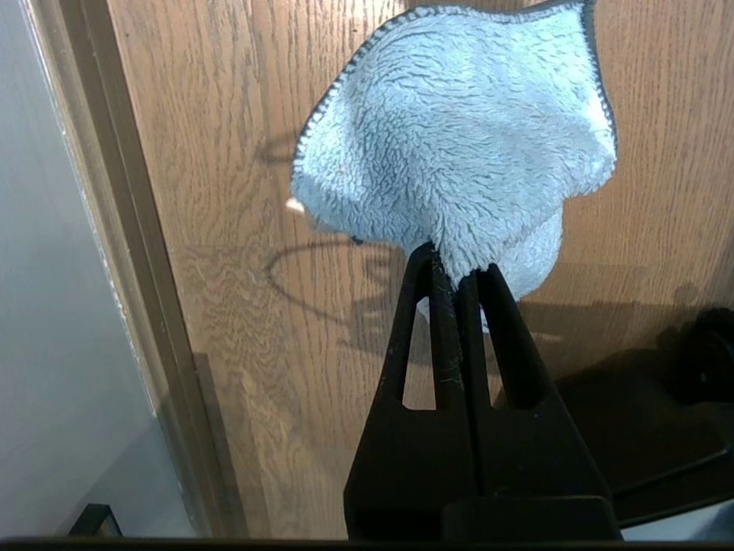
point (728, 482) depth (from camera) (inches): 12.3
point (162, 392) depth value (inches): 22.0
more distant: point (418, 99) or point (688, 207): point (688, 207)
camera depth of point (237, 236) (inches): 20.5
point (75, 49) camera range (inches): 15.3
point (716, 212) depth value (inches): 18.0
